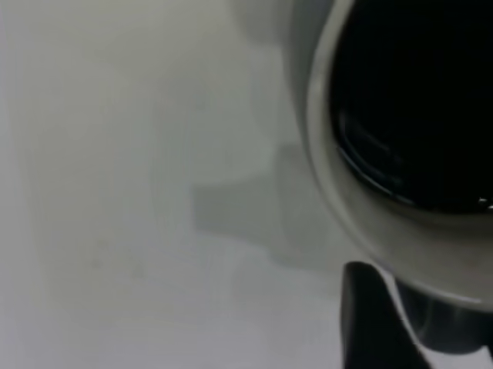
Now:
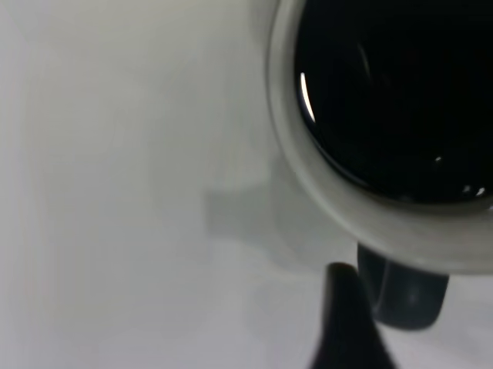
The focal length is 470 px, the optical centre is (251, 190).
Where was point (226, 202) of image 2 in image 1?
out of view
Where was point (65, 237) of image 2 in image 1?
out of view
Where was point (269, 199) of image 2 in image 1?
out of view
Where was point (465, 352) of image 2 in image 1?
out of view
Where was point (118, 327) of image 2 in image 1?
[112, 43]
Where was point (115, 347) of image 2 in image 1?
[110, 77]
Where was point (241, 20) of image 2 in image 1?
out of view
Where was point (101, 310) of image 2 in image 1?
[89, 16]
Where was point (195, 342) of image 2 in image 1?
[217, 63]
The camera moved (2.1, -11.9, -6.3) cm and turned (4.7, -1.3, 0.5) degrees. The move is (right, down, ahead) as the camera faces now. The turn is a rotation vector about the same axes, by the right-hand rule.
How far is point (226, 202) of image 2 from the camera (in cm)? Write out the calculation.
Same point in image 1: out of view, so can't triangulate
Estimated depth ≈ 22.6 cm
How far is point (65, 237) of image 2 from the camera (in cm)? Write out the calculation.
Same point in image 1: out of view, so can't triangulate
Estimated depth ≈ 24.6 cm
